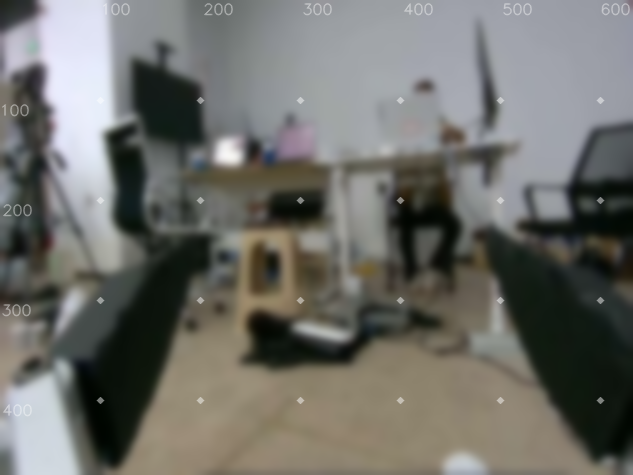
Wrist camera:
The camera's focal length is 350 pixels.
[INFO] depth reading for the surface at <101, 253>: 3.75 m
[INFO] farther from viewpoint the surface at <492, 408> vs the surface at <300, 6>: the surface at <300, 6>
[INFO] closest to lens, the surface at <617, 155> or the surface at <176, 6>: the surface at <617, 155>
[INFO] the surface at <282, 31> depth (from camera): 4.85 m
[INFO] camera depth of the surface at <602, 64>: 3.28 m
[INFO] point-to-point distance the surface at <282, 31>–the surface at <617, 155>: 3.96 m
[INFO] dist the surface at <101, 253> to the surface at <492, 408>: 3.88 m
